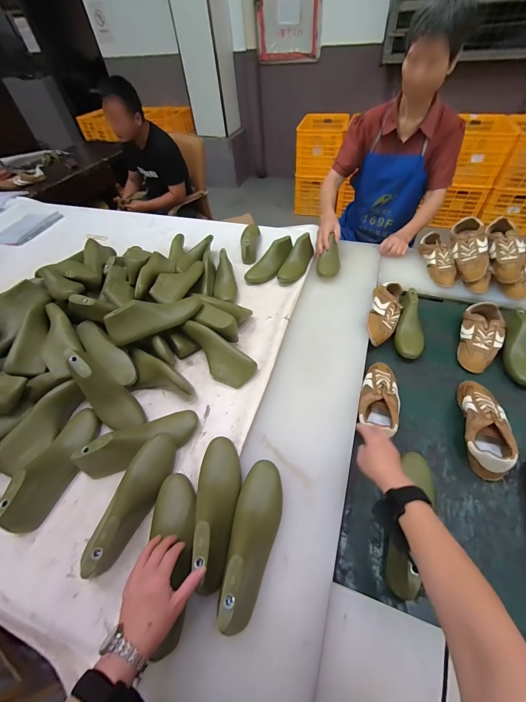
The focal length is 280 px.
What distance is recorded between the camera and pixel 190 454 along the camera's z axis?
25.21 inches

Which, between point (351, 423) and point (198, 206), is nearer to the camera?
point (351, 423)

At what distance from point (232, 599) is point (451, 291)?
98.8 centimetres

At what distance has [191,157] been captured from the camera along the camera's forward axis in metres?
1.856

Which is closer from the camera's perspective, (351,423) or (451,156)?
(351,423)

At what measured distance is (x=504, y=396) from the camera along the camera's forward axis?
70.6cm

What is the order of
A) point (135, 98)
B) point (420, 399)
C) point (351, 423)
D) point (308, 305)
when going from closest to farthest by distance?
point (351, 423), point (420, 399), point (308, 305), point (135, 98)

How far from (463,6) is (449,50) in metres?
0.085

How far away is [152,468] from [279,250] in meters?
0.794

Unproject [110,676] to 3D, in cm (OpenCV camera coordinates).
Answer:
(-17.5, 37.3, 34.1)

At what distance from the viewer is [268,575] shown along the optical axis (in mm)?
495

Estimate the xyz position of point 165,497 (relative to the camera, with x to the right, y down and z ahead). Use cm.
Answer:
(-18.8, 28.1, 55.7)

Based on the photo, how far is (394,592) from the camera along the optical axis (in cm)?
48.6

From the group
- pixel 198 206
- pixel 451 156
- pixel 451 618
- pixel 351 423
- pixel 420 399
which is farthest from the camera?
pixel 198 206

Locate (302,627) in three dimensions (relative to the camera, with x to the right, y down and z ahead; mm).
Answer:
(61, 427, 450)

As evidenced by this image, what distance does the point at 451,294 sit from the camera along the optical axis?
910 mm

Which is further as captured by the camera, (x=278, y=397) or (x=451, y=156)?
(x=451, y=156)

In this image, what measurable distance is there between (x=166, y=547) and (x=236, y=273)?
2.802 feet

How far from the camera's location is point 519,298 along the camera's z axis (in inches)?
34.19

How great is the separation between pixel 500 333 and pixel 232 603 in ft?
2.945

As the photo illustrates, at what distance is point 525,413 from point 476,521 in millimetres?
310

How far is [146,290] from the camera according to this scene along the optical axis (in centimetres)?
84.8

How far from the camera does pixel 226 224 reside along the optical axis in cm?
122.3
